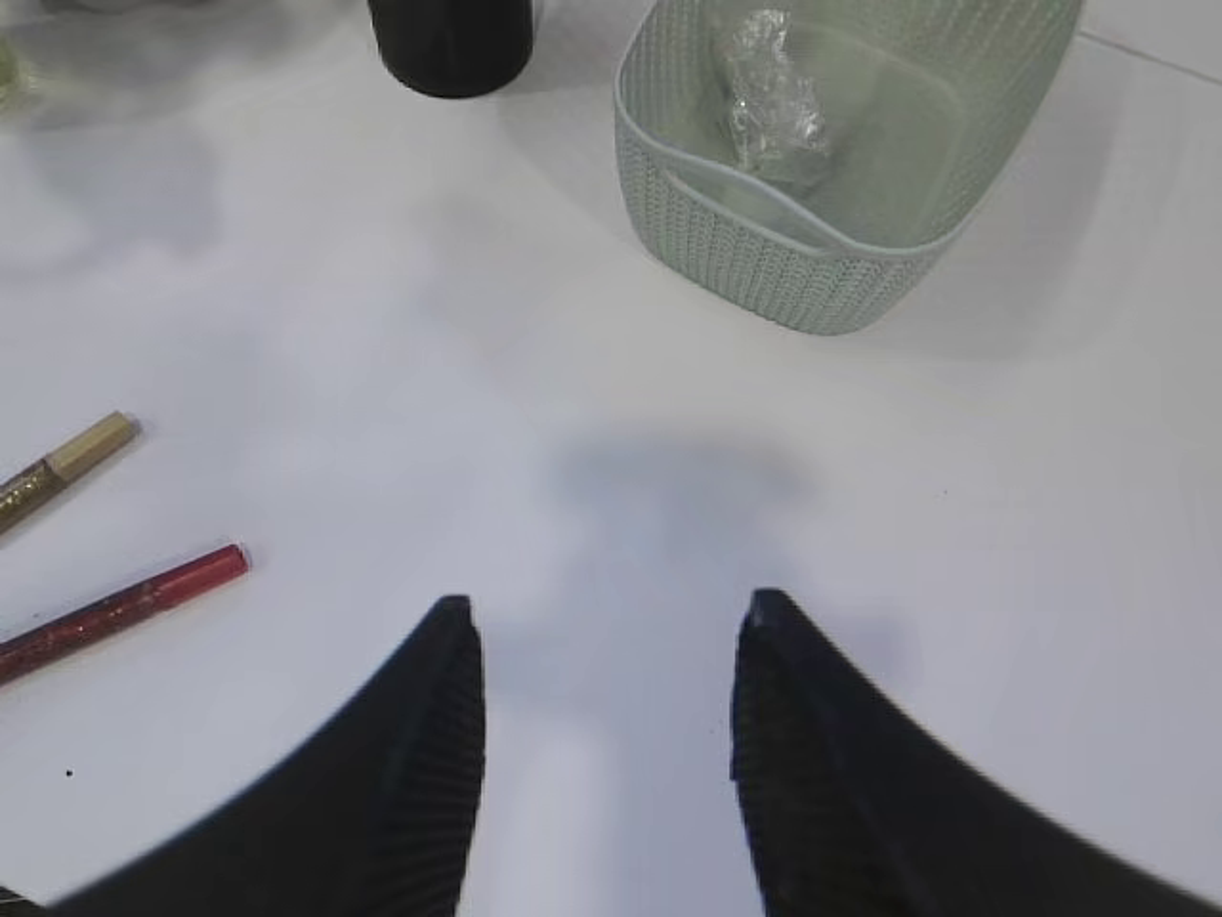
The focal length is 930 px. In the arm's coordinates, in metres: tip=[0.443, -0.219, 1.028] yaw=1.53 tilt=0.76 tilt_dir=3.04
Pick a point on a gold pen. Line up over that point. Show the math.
Gold pen: at (27, 491)
Where the gripper would land: (557, 708)
Offset right in the image: about -0.208 m
Offset up in the image: about 0.086 m
Image right, in the arm's axes = (cos(yaw), sin(yaw)) = (cos(1.53), sin(1.53)) = (0.041, 0.999)
Image up, in the arm's axes = (-sin(yaw), cos(yaw)) = (-0.999, 0.041)
Move = offset right * image right + offset up * image up = -0.208 * (0.041, 0.999) + 0.086 * (-0.999, 0.041) = (-0.094, -0.204) m
Target = tip + move = (0.443, -0.219) + (-0.094, -0.204) = (0.349, -0.423) m
Length of the move = sqrt((-0.094)^2 + (-0.204)^2) = 0.225 m
Already lined up (within 0.02 m)? 0.225 >= 0.02, so no
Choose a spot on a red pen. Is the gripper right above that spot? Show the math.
Red pen: at (41, 648)
Where the gripper would land: (557, 708)
Offset right in the image: about -0.189 m
Offset up in the image: about 0.024 m
Image right, in the arm's axes = (cos(yaw), sin(yaw)) = (cos(1.53), sin(1.53)) = (0.041, 0.999)
Image up, in the arm's axes = (-sin(yaw), cos(yaw)) = (-0.999, 0.041)
Move = offset right * image right + offset up * image up = -0.189 * (0.041, 0.999) + 0.024 * (-0.999, 0.041) = (-0.032, -0.188) m
Target = tip + move = (0.443, -0.219) + (-0.032, -0.188) = (0.411, -0.407) m
Length of the move = sqrt((-0.032)^2 + (-0.188)^2) = 0.191 m
Lined up (within 0.02 m)? 0.191 >= 0.02, so no
